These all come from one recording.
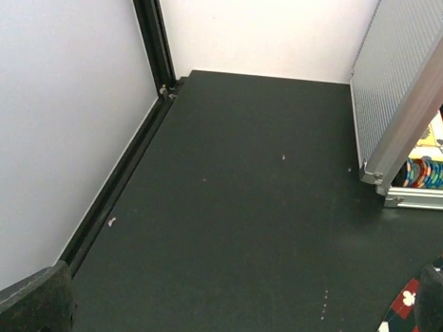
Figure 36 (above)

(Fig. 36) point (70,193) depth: 19 inches.
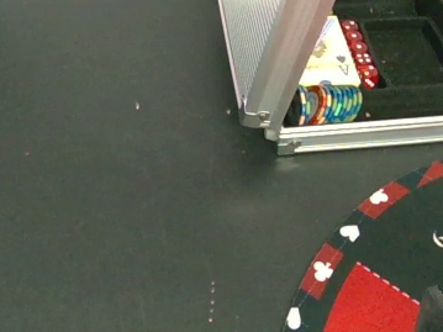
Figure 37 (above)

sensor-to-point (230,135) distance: 17 inches.
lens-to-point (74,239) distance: 14 inches.
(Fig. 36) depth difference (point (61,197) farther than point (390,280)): 4 inches.
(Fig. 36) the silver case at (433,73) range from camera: 11 inches.
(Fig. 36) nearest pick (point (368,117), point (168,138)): Point (368,117).
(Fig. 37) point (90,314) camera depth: 13 inches.
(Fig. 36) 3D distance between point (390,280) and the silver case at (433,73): 8 inches.
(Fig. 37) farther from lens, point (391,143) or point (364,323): Point (391,143).
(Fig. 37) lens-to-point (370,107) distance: 17 inches.
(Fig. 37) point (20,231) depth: 15 inches.
